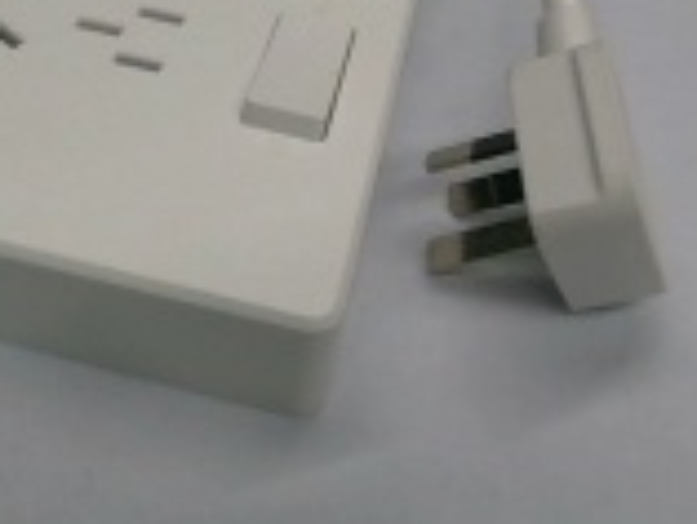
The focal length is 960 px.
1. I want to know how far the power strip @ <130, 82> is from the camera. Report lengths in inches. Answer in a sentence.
The range from the camera to the power strip @ <130, 82> is 6.1 inches.
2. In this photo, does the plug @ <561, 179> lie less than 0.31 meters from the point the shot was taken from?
yes
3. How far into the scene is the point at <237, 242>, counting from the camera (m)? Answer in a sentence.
In camera coordinates, the point at <237, 242> has a depth of 0.139 meters.
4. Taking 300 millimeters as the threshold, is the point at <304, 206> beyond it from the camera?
no
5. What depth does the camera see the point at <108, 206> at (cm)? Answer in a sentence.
The depth of the point at <108, 206> is 13.9 centimeters.
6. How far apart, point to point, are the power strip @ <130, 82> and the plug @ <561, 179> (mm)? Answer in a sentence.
Taking depth into account, the power strip @ <130, 82> and the plug @ <561, 179> are 70 millimeters apart.
